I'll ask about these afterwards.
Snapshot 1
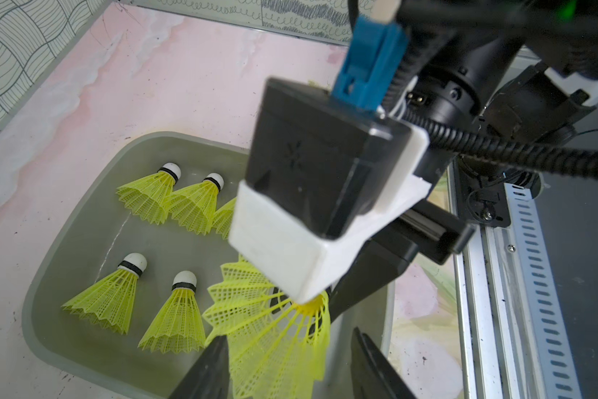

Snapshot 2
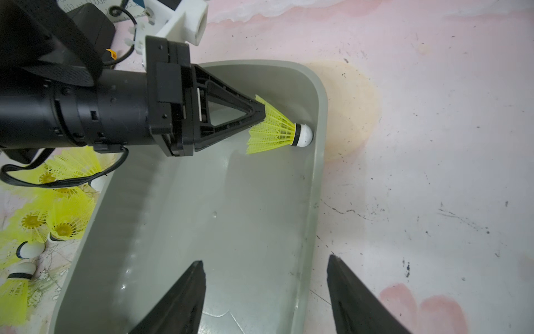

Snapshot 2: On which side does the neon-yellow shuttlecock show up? Left.
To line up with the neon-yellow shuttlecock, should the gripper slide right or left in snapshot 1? Left.
